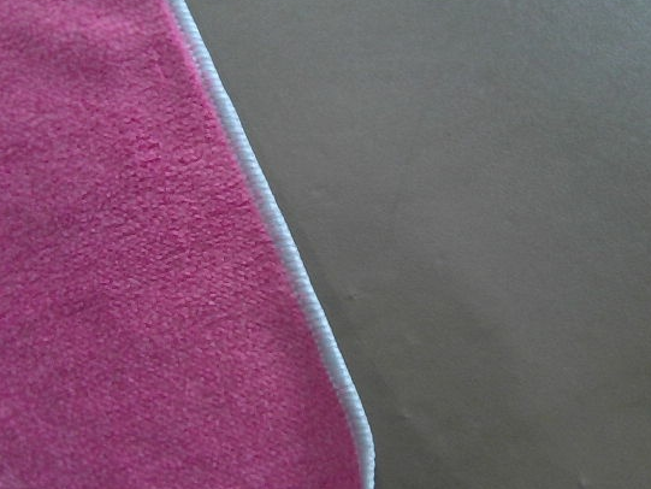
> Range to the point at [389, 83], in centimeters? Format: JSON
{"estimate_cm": 18.8}
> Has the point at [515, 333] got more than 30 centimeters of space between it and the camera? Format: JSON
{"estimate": false}
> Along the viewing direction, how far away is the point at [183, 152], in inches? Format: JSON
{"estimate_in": 7.3}
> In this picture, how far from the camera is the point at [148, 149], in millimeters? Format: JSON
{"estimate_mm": 186}
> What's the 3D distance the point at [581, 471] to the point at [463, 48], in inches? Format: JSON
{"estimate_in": 5.5}
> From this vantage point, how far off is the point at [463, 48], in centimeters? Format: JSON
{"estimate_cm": 18.8}
